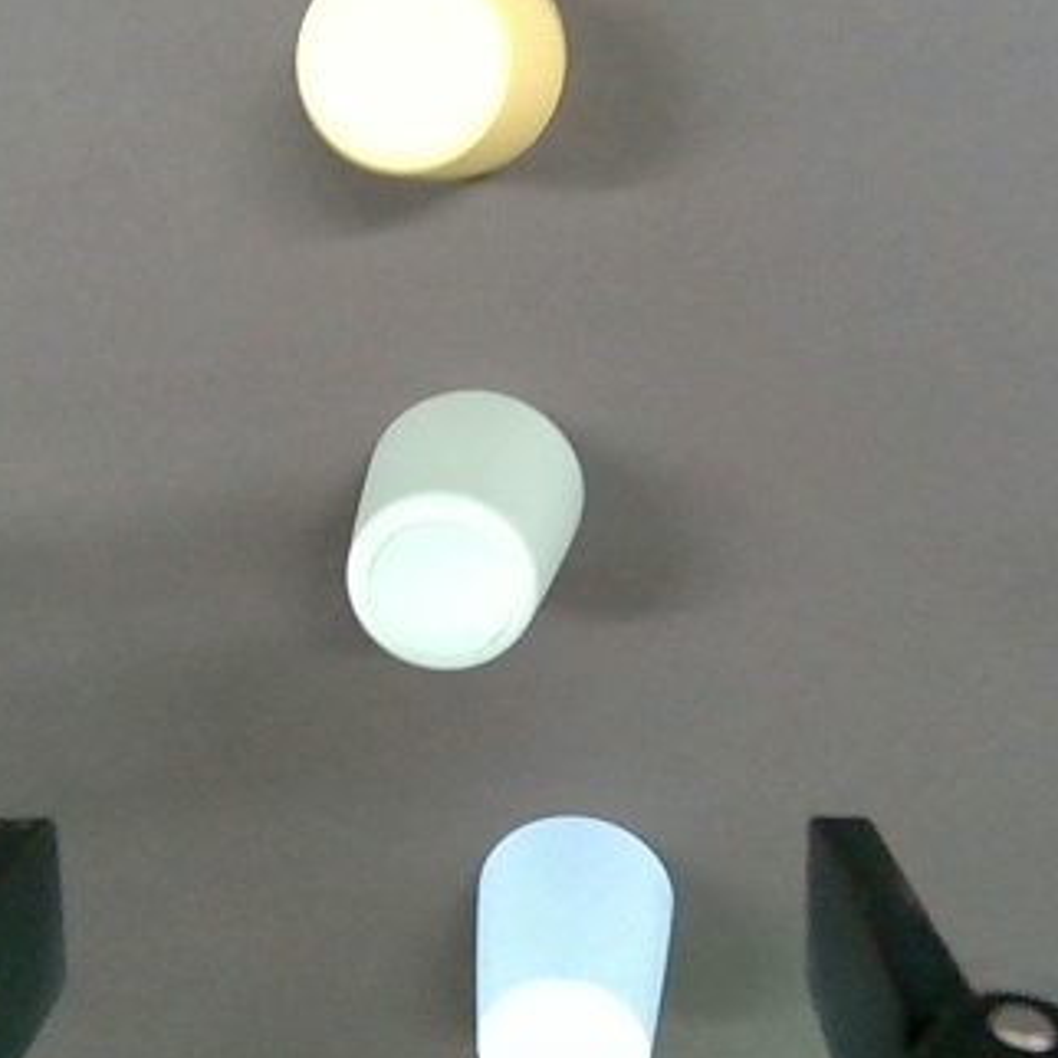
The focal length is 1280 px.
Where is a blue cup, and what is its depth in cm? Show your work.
Pixel: (573, 970)
Opposite edges: (474, 965), (664, 975)
Span in pixels = √((664 − 474)² + (975 − 965)²) = 190 px
Actual span ≈ 6.7 cm
Depth = focal length × actual span ÷ span in pixels = 1280 × 6.7 ÷ 190 = 45.1 cm
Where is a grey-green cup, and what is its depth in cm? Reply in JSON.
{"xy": [461, 533], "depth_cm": 36.6}
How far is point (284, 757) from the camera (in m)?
0.495
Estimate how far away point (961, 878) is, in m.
0.485
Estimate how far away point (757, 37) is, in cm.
40.4
